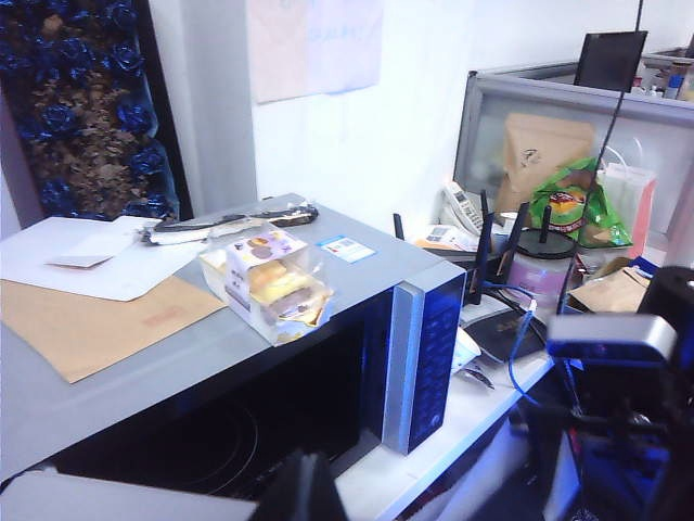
How far forward, along the gripper's axis, is the envelope at (88,315) from the tips of the jaws? No need to be exact.
29cm.
I'm aiming for the envelope at (88,315): left or right from here?
Left.
